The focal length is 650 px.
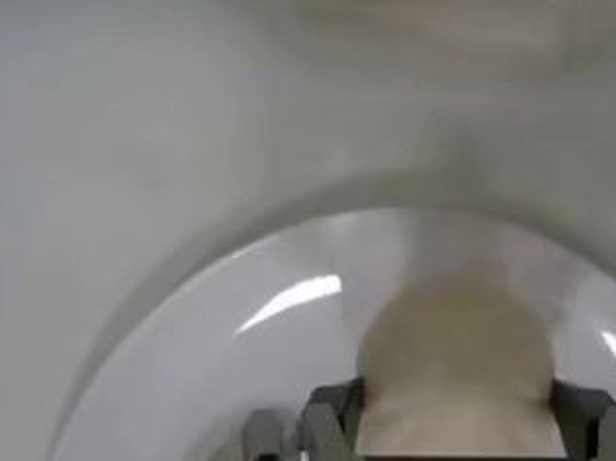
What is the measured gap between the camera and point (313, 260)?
0.297 metres

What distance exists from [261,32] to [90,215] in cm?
12.3

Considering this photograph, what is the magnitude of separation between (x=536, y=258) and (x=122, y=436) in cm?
19.7

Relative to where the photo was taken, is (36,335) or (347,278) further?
(36,335)

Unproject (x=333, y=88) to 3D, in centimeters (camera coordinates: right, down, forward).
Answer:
(1.4, -7.1, 33.2)

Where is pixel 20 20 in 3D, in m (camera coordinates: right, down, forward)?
(-0.139, -0.104, 0.354)

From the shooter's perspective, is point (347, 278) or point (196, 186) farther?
point (196, 186)

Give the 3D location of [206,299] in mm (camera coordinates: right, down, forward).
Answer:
(-43, 31, 299)

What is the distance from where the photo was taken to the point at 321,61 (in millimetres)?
335

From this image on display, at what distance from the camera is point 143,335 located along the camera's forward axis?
0.972ft

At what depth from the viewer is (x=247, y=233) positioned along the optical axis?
1.062 ft

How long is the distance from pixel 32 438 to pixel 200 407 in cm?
7.9

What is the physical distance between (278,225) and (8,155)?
0.133m

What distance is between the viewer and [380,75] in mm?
331

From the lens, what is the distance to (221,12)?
0.345m

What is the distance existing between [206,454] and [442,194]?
164 mm

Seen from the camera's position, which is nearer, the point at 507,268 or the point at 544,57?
the point at 507,268

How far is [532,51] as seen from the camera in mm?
326

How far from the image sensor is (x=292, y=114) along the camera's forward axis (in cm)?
33.2

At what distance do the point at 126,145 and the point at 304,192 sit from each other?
89mm

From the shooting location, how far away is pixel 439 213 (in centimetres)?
28.4
